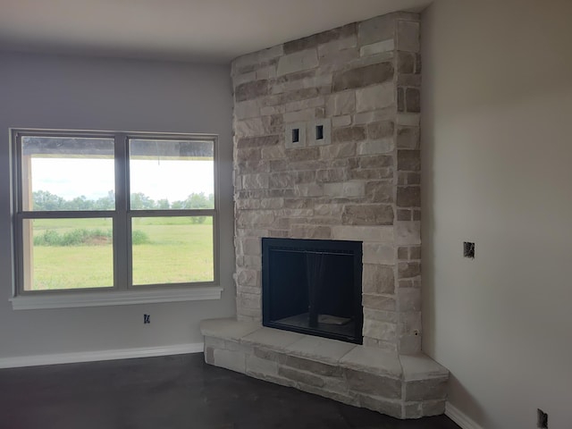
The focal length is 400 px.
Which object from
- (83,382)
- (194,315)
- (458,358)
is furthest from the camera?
(194,315)

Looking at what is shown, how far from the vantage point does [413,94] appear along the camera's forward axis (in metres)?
3.01

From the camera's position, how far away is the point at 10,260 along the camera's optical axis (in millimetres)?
3713

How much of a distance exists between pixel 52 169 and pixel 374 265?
314cm

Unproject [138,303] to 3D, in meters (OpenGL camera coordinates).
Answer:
(-1.44, -0.87, -3.93)

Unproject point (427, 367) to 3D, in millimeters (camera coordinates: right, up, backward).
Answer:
(986, -1067, -2799)

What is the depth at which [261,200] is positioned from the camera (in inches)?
148

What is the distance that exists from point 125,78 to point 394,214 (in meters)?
2.82

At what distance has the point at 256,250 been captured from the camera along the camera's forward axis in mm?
3836

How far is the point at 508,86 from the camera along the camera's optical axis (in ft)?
7.09

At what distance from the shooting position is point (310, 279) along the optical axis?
3680 mm

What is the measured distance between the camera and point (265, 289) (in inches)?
150

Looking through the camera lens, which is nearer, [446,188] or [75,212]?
[446,188]

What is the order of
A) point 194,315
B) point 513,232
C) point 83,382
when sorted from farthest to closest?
point 194,315
point 83,382
point 513,232

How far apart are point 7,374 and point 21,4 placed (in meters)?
3.03

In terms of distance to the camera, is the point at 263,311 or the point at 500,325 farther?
the point at 263,311

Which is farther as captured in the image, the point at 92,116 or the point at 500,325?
the point at 92,116

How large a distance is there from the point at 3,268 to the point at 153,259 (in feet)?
4.31

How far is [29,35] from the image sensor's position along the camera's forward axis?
3.28m

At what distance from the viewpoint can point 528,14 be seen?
2.01 m

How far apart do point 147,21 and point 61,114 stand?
1381mm

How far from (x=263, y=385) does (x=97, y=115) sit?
2880 millimetres

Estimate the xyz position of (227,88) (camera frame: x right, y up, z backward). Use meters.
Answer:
(-0.59, 1.27, -4.05)
